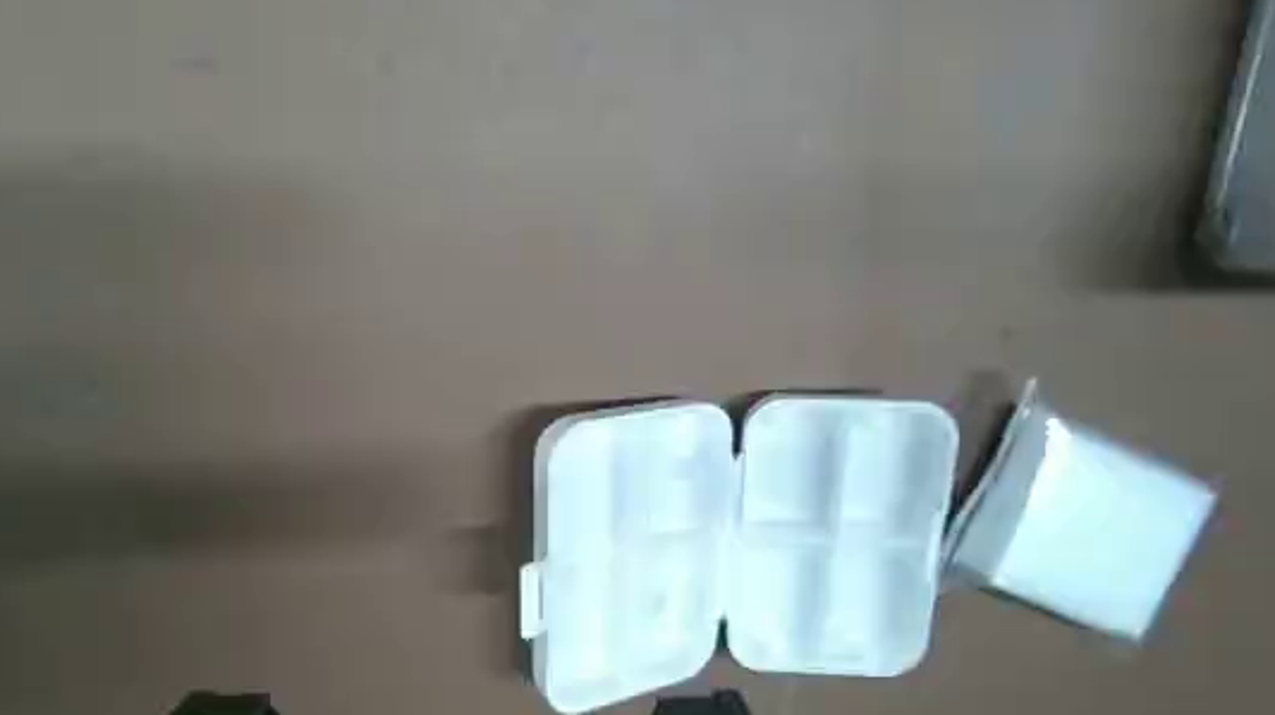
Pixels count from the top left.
**Question:** Sweeping your eyes across from the left edge, would the triangular bandage be seen before or after the midpoint?
**Answer:** After

**Question:** Because of the triangular bandage, which side of the frame is the safe lane, right or left?
**Answer:** Left

